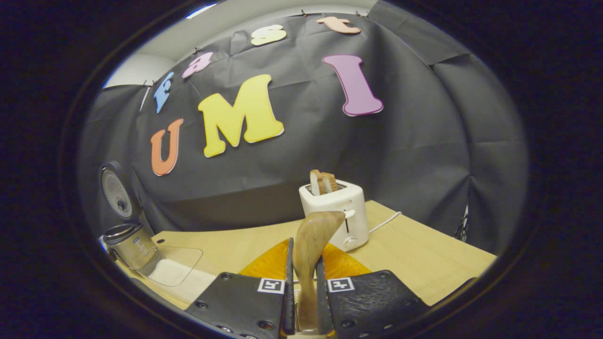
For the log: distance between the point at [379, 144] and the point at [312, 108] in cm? 26.8 cm or so.
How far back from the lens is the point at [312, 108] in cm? 45.3 cm, roughly.
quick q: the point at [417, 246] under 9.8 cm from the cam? no
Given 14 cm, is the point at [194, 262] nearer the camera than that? no
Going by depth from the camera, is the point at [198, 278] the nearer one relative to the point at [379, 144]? yes
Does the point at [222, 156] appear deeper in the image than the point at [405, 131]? yes
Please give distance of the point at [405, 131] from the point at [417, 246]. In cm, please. 43.8 cm or so.
